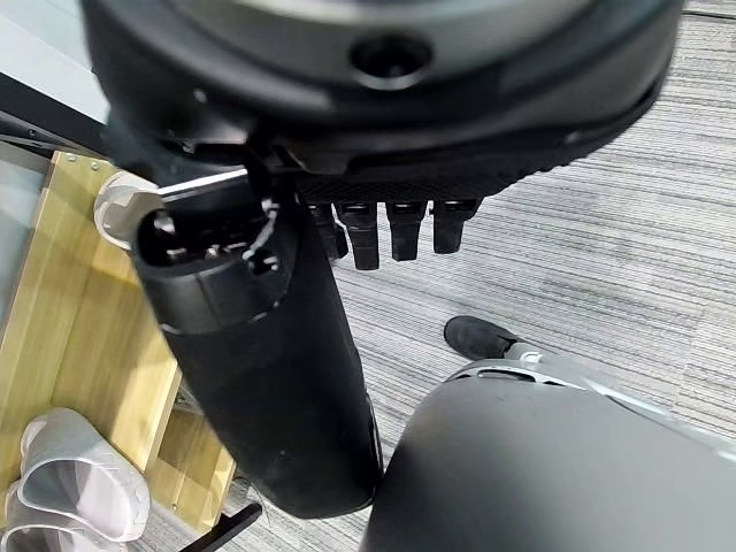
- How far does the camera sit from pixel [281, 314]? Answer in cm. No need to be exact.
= 6
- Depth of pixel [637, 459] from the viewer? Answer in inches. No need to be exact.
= 6
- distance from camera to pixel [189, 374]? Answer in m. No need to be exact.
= 0.07
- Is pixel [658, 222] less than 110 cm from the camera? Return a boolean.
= true
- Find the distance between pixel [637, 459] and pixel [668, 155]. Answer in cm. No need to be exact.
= 56
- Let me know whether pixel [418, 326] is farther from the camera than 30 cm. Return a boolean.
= true
